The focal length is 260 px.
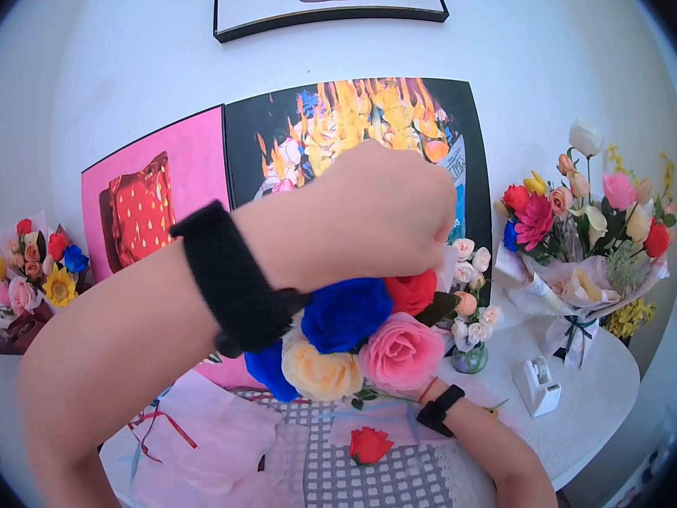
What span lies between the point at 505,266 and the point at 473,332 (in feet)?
0.436

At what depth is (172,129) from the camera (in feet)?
1.246

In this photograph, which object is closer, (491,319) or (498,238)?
(491,319)

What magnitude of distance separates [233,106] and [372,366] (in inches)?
17.72

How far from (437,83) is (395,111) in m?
0.110

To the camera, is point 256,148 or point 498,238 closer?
point 256,148

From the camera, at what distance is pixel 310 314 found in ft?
0.534

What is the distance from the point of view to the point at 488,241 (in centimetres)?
43.8

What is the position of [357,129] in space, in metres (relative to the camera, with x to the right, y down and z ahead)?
(0.033, -0.204, 0.393)

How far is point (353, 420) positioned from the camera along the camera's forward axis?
0.370m

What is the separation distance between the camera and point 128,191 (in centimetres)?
39.2

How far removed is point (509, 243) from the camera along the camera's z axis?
1.271ft

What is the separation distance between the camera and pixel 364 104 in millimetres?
382

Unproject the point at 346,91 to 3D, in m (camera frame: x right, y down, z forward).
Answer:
(0.016, -0.272, 0.377)

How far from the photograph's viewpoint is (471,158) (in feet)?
1.327

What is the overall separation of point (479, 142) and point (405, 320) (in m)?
0.409

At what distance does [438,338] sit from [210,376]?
1.620 feet

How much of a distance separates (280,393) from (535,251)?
1.485ft

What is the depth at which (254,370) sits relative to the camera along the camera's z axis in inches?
7.74

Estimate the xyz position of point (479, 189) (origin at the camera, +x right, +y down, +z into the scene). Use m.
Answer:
(0.260, -0.117, 0.417)
